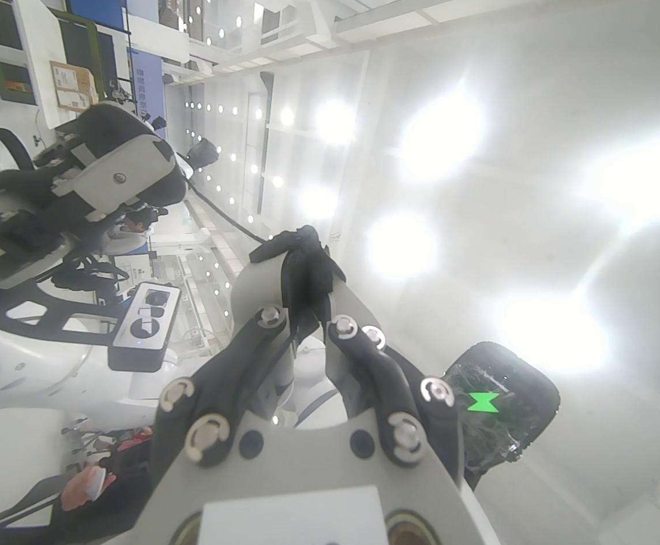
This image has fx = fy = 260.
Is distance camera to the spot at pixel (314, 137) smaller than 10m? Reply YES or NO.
YES
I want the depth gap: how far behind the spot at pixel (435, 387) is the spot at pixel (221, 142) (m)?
6.27m
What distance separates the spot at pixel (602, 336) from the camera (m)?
3.22m
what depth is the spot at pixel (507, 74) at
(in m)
3.24m
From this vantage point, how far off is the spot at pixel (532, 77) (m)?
3.11m
